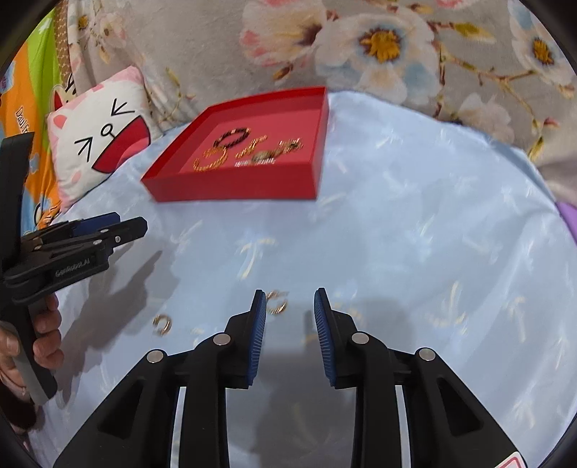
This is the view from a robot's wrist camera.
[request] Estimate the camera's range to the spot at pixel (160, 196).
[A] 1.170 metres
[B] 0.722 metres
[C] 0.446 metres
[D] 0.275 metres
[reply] [D] 0.275 metres
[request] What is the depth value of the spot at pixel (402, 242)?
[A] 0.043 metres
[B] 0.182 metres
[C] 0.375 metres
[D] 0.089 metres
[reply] [B] 0.182 metres
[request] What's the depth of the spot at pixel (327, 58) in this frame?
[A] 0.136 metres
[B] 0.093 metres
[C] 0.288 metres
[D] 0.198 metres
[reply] [C] 0.288 metres
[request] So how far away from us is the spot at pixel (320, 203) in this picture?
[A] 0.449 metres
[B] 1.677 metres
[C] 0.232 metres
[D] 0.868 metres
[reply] [C] 0.232 metres
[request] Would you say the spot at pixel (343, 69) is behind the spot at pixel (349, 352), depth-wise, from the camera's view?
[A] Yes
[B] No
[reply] [A] Yes
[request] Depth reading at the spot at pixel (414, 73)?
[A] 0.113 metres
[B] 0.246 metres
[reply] [B] 0.246 metres
